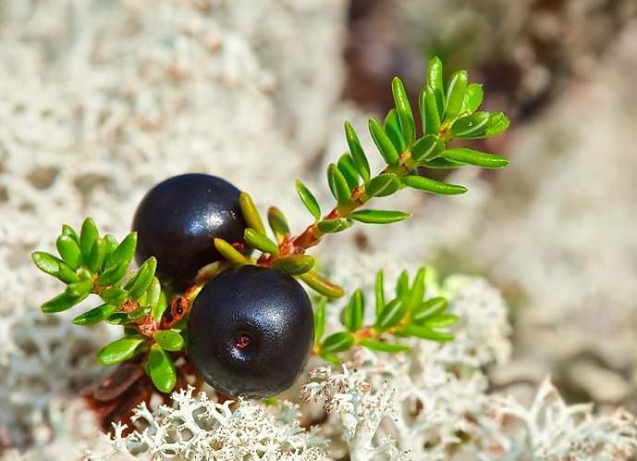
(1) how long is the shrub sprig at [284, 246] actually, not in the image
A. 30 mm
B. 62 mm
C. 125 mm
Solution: A
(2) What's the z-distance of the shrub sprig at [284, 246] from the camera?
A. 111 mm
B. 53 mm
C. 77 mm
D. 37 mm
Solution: C
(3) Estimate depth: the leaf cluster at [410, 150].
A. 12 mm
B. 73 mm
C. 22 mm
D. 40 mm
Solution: B
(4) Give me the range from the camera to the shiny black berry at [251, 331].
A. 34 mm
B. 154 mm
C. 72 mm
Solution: C
